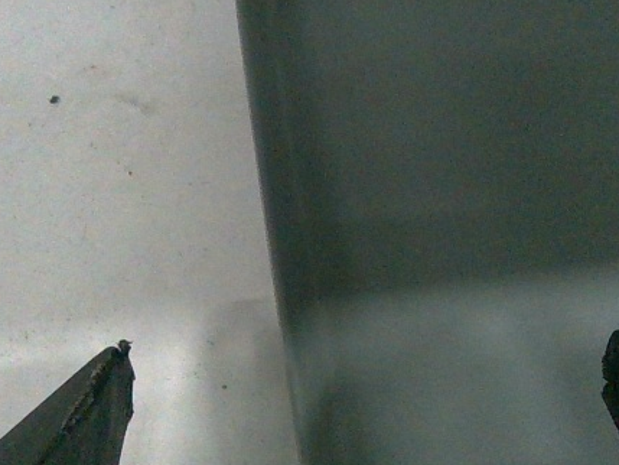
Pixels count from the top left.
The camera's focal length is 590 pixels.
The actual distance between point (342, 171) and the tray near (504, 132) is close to 4.6 centimeters.
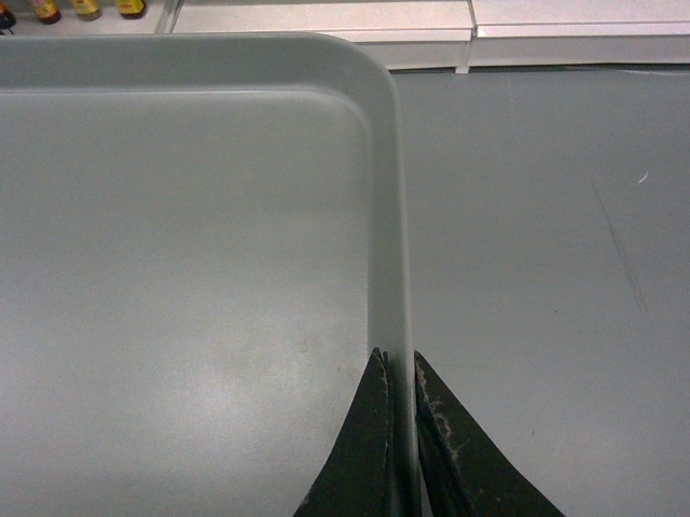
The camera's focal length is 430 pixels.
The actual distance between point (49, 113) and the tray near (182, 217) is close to 6.9 centimeters.
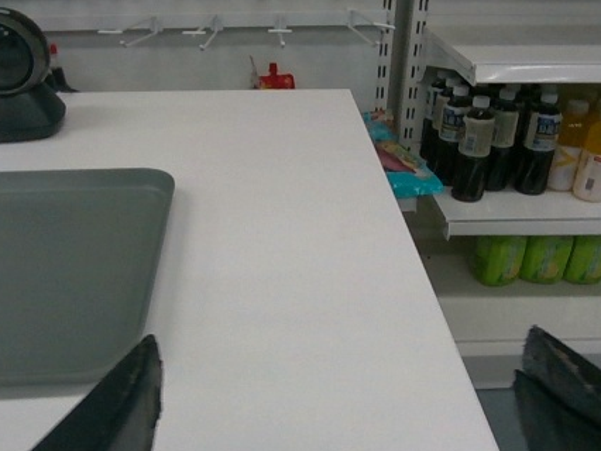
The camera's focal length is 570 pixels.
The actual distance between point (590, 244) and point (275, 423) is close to 118.5 centimeters.
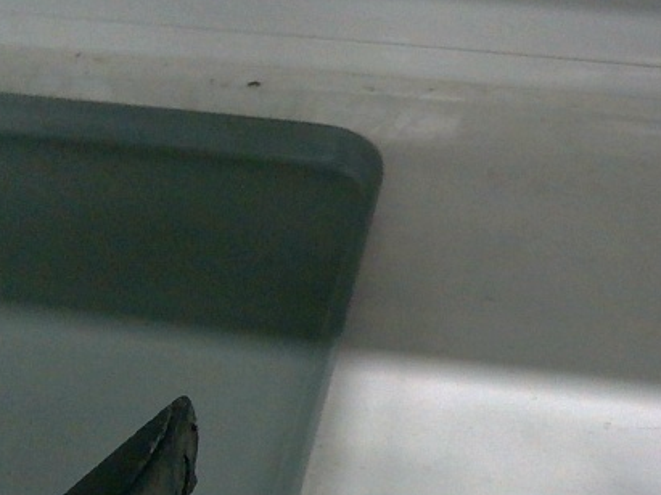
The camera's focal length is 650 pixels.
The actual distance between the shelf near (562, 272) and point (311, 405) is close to 11.6 centimeters.
